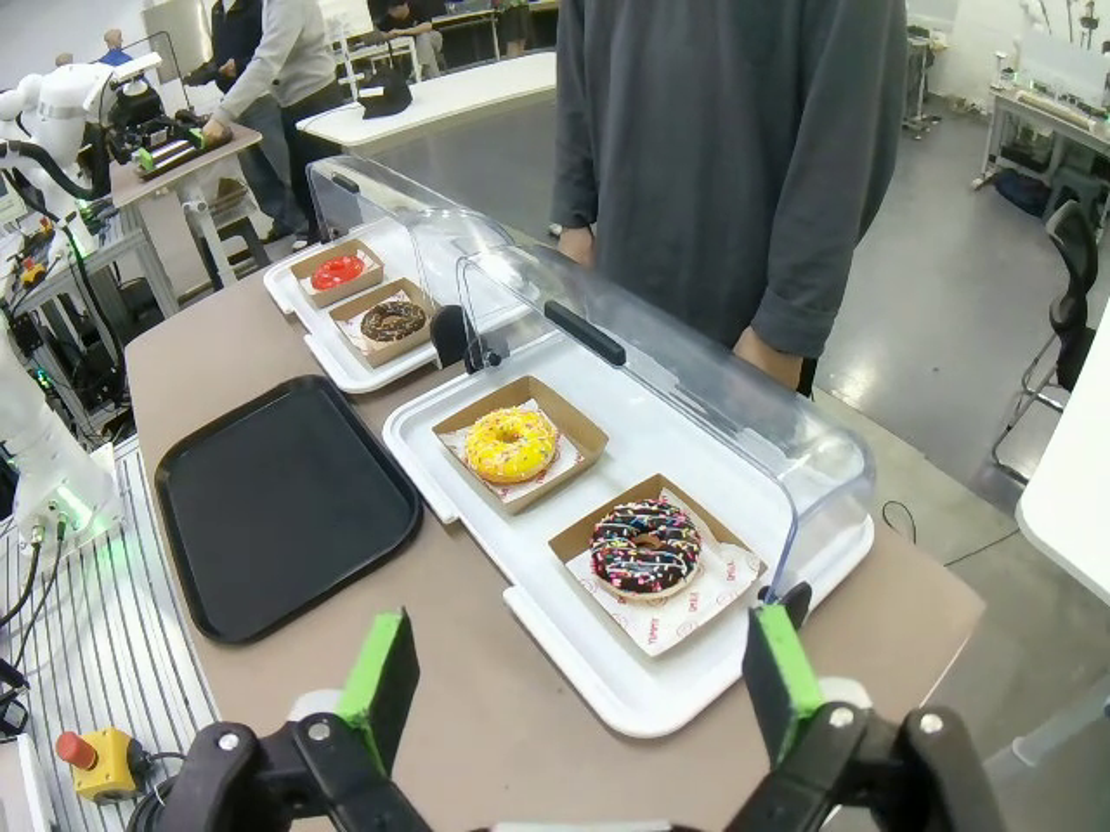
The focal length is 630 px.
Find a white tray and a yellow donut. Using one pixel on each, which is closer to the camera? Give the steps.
White tray: pixel (646, 697), depth ≈ 44.3 cm
Yellow donut: pixel (510, 442), depth ≈ 62.5 cm
Compare the depths: 44.3 < 62.5
Answer: white tray
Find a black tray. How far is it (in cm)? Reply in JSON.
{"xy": [283, 498], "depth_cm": 64.3}
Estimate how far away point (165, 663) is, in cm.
64.1
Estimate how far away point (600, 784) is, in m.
0.405
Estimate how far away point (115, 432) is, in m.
1.844
